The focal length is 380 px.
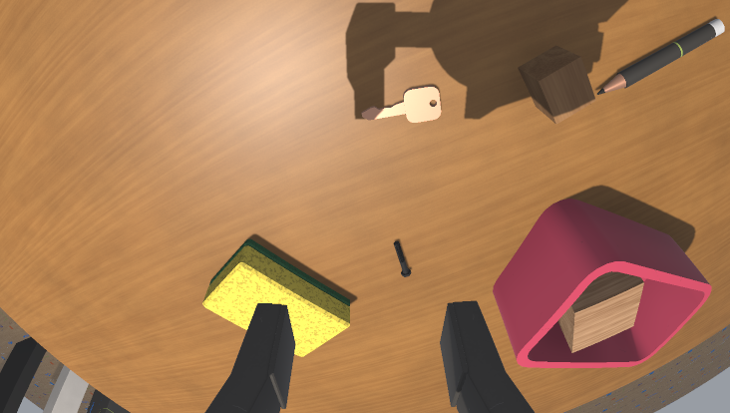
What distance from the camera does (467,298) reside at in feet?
0.920

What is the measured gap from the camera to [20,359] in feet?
4.971

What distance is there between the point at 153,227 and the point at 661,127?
1.181 feet

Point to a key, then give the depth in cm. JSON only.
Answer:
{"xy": [411, 106], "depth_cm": 19.0}

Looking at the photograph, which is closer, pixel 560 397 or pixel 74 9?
pixel 74 9

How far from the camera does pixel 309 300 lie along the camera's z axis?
242mm

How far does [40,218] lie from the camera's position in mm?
227

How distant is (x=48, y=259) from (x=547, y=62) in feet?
1.330

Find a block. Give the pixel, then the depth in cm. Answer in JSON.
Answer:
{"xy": [557, 83], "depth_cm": 15.9}

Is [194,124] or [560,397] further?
[560,397]

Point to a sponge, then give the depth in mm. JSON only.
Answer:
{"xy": [277, 284], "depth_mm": 231}

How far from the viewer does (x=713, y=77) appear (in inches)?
6.87

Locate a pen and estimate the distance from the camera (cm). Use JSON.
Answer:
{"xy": [664, 56], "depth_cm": 16.2}

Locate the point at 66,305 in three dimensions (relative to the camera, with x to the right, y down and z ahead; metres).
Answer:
(-0.302, 0.101, 0.288)

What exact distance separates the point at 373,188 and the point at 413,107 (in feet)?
0.181

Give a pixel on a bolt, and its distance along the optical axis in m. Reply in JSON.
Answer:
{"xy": [402, 260], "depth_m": 0.248}

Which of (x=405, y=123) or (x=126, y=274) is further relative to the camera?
(x=126, y=274)

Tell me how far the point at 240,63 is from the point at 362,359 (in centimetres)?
26.6

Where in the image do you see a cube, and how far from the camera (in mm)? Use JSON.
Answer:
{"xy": [602, 309], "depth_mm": 211}

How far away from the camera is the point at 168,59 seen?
17.1 cm

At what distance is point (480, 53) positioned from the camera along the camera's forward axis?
177 mm

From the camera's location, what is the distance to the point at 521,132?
202mm

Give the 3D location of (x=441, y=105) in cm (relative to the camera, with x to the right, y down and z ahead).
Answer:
(4.1, -5.4, 19.3)
